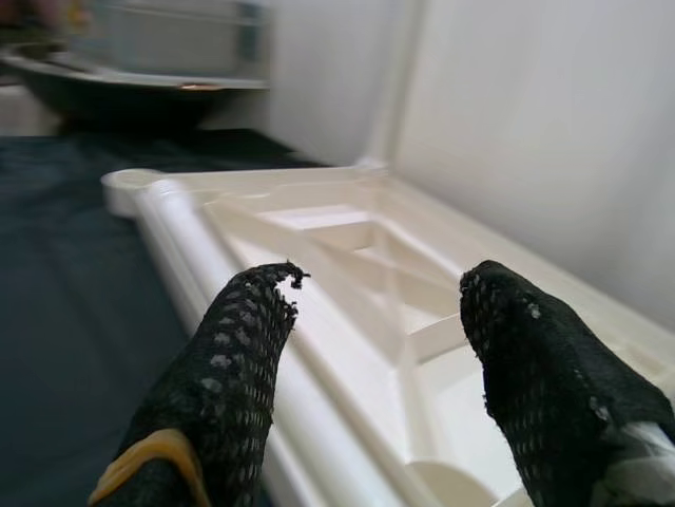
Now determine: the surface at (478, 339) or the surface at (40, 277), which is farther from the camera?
The surface at (40, 277).
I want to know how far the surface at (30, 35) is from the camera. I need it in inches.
34.2 in.
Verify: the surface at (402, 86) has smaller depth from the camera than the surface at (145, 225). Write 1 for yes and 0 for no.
0
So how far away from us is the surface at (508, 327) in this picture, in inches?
3.0 in.
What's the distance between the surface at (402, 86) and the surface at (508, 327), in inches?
22.0 in.
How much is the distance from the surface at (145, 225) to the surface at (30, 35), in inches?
30.5 in.
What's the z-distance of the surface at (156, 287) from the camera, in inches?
13.5 in.
